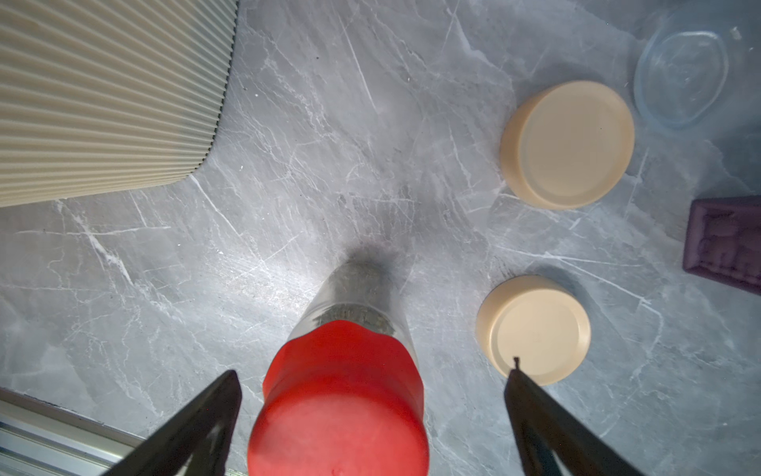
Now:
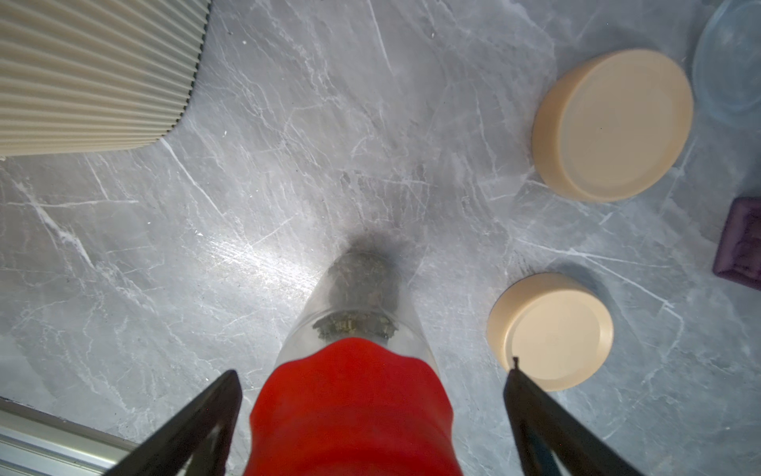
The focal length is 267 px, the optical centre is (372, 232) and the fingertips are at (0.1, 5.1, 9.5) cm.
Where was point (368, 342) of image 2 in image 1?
[356, 326]
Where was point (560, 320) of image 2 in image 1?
[540, 318]
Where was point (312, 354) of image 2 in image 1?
[304, 335]
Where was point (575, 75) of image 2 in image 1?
[530, 104]
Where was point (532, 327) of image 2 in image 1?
[514, 325]
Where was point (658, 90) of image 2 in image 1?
[601, 112]
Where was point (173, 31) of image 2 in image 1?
[199, 92]
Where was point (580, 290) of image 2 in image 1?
[556, 290]
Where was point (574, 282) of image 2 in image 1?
[551, 282]
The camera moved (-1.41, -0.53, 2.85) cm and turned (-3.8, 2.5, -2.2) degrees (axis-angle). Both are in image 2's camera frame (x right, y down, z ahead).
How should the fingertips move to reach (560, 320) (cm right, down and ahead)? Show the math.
Match in image 1: (540, 318)
Lens distortion: small
With the camera's turn undone = (540, 318) rotated by (3.8, -2.5, 2.2) degrees = (518, 303)
Disparity in x = 518 - 560 = -42 px
Pixels from centre = 518 - 372 = 146 px
Depth = (focal length × move right - pixels from centre × move ahead) / disparity = (267 × (-1.41) - 146 × 2.85) / (-42) = (-376.47 - 416.1) / (-42) = -792.57 / (-42) = 18.9 cm
Right of the camera ≈ 13.4 cm
Down from the camera ≈ 5.8 cm
From the fingertips = (right, down, depth) - fingertips = (13.4, 5.8, 18.9) - (0.1, 5.1, 9.5) = (13.3, 0.7, 9.4) cm
Between the fingers? no
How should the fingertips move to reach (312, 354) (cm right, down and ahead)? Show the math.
Match in image 1: (304, 335)
Lens distortion: small
With the camera's turn undone = (304, 335) rotated by (3.8, -2.5, 2.2) degrees = (290, 313)
Disparity in y = 313 - 354 = -41 px
Pixels from centre = 313 - 232 = 81 px
Depth = (focal length × move down - pixels from centre × move ahead) / disparity = (267 × (-0.53) - 81 × 2.85) / (-41) = (-141.51 - 230.85) / (-41) = -372.36 / (-41) = 9.1 cm
Right of the camera ≈ -2.1 cm
Down from the camera ≈ 3.9 cm
From the fingertips = (right, down, depth) - fingertips = (-2.1, 3.9, 9.1) - (0.1, 5.1, 9.5) = (-2.2, -1.2, -0.4) cm
Between the fingers? maybe
